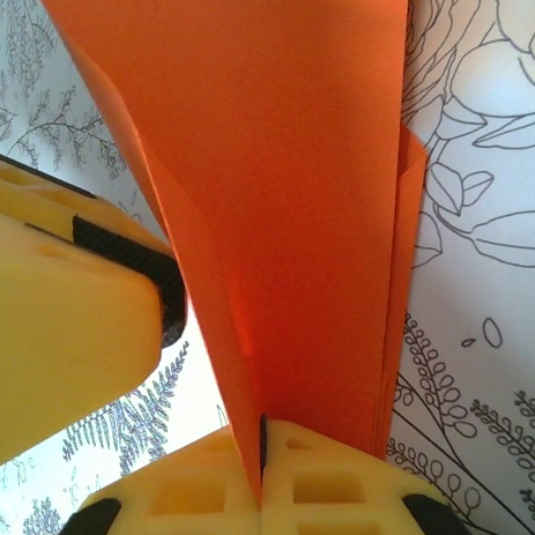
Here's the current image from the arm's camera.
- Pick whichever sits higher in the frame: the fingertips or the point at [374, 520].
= the fingertips
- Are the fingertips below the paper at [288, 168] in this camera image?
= yes
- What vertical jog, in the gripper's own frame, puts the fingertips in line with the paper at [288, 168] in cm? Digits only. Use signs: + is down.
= -5.4
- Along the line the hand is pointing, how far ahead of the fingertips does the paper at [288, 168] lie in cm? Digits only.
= 1.5
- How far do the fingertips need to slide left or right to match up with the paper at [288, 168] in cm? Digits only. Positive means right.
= +0.5
